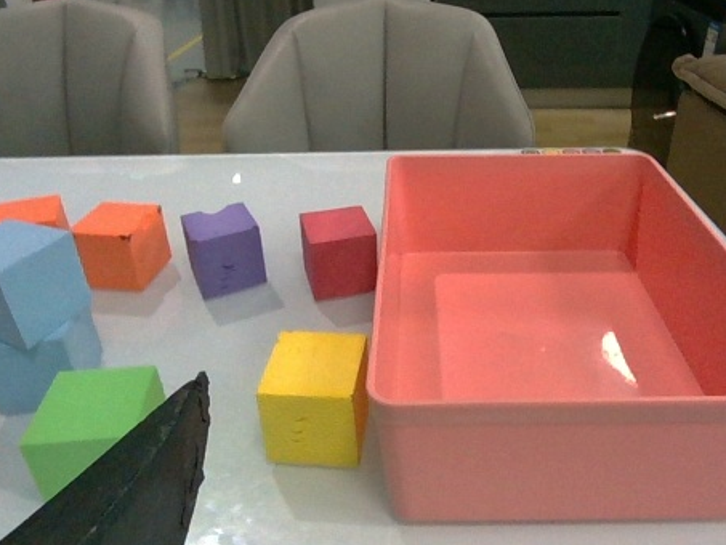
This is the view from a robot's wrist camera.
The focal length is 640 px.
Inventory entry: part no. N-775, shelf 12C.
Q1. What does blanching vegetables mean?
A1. Briefly boiling, then chilling them

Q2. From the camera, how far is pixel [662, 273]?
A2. 0.534 m

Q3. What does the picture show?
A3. Colored blocks and an open pink plastic bin sit on a white table, with grey chairs behind it and a dark gripper finger at the lower left.

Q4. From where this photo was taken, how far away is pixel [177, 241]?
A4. 0.686 m

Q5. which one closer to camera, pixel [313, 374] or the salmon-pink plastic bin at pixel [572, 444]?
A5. the salmon-pink plastic bin at pixel [572, 444]

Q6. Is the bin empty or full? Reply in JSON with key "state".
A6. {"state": "empty"}

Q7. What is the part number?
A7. N-775

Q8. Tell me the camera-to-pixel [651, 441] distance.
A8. 0.327 m

